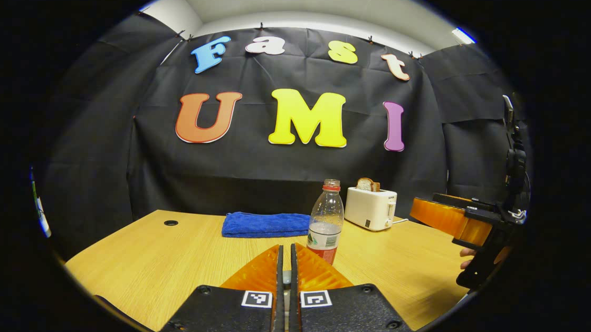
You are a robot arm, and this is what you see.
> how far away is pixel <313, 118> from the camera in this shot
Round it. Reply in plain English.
The depth is 72 centimeters.
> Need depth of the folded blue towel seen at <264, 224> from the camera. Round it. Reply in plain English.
It's roughly 49 centimeters from the lens.
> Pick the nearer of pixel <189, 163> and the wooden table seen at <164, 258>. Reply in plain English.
Closer: the wooden table seen at <164, 258>
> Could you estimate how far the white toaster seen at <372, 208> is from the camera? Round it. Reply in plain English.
Approximately 53 centimeters.
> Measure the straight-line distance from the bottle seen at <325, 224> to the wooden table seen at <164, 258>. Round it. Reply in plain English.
Close to 36 centimeters.
